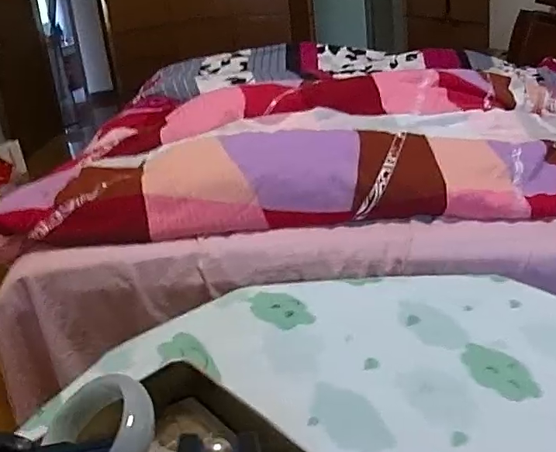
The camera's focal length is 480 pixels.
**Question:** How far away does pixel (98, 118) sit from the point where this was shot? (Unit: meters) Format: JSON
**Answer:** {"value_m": 4.08}

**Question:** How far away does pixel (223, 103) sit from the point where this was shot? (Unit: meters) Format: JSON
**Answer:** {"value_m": 1.11}

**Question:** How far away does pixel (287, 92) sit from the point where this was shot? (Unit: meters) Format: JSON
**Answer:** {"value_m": 1.14}

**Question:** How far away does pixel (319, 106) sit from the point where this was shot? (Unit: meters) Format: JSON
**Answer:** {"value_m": 1.11}

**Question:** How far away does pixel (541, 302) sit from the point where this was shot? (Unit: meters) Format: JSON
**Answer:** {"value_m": 0.39}

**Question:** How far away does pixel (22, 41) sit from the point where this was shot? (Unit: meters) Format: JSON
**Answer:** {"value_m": 3.23}

